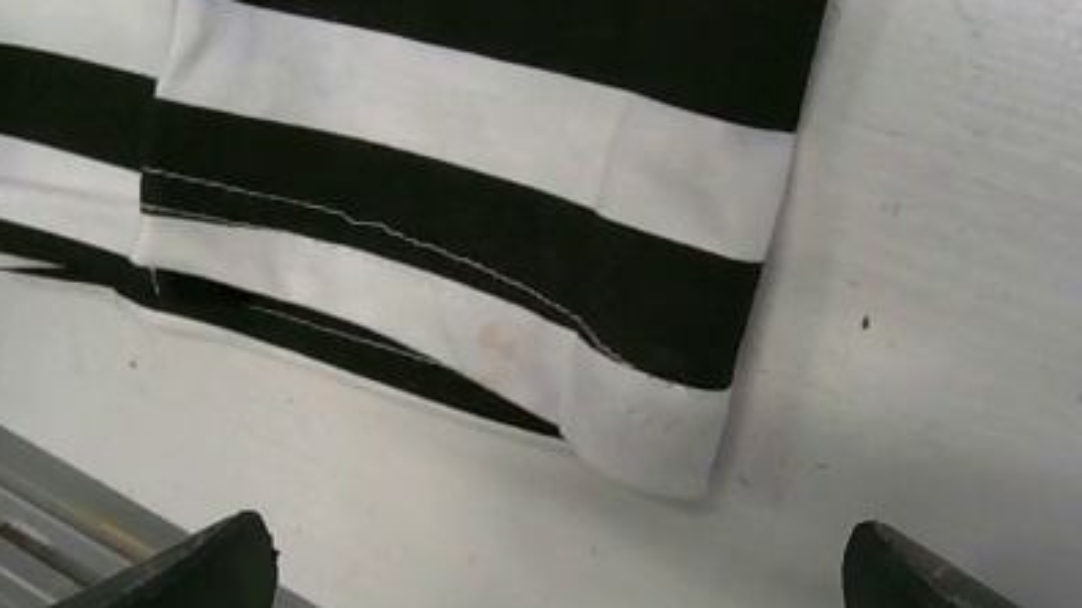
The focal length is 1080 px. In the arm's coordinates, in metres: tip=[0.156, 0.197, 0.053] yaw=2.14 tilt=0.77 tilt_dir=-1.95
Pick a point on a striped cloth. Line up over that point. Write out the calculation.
Striped cloth: pixel (395, 69)
Spot straight below the gripper: (645, 493)
Gap right in the picture: about -0.054 m
Gap up in the picture: about 0.066 m
Picture right, in the arm's axes = (cos(yaw), sin(yaw)) = (cos(2.14), sin(2.14)) = (-0.539, 0.842)
Picture up, in the arm's axes = (-sin(yaw), cos(yaw)) = (-0.842, -0.539)
Move = gap right * picture right + gap up * picture up = -0.054 * (-0.539, 0.842) + 0.066 * (-0.842, -0.539) = (-0.026, -0.081) m
New position = tip + move = (0.156, 0.197) + (-0.026, -0.081) = (0.130, 0.116) m
Length of the move = sqrt((-0.026)^2 + (-0.081)^2) = 0.085 m
Already lined up (within 0.02 m)? 0.085 >= 0.02, so no
